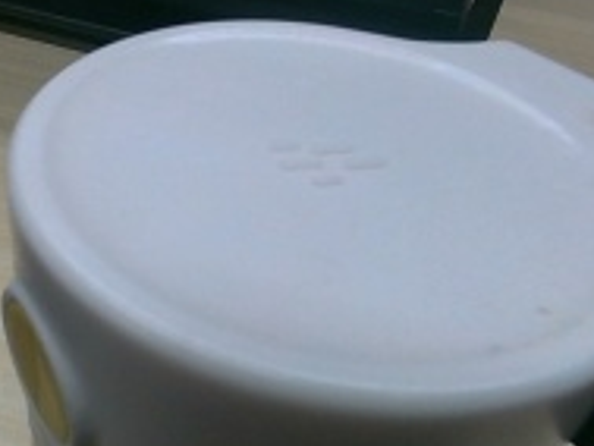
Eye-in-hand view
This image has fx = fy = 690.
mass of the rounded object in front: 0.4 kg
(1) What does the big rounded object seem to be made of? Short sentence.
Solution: It looks like smooth molded plastic.
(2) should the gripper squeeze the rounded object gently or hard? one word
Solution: Gently
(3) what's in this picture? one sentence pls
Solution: A close-up, slightly blurry view of a rounded white object with a small raised pattern on its flat top and a yellowish oval on its side, sitting on a light wood-toned surface with something dark behind it.
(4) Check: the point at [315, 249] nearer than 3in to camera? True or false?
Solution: true
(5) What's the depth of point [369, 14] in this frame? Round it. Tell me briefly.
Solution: The estimated depth of point [369, 14] from the camera is 18in.
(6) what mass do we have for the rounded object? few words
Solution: 0.4 kg
